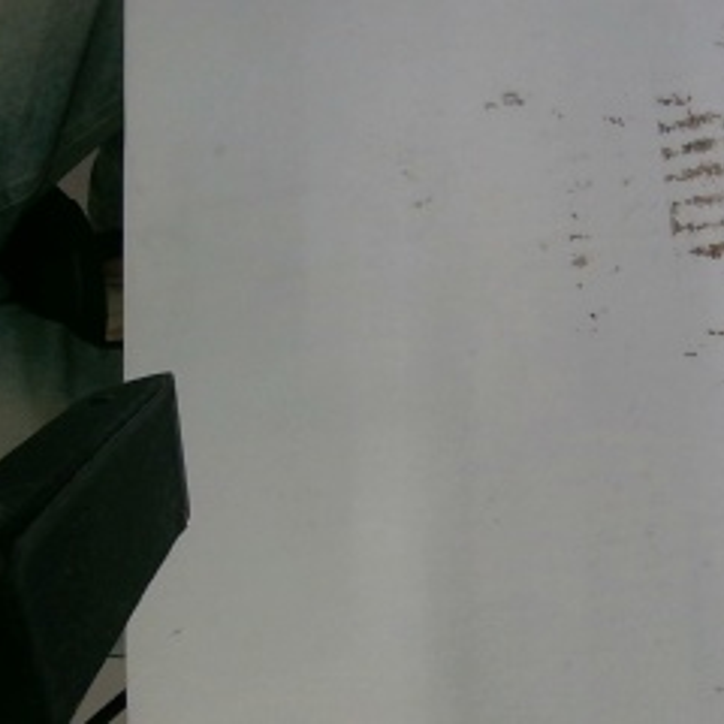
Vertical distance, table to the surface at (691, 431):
0 millimeters
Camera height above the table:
259 millimeters
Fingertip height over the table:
147 millimeters
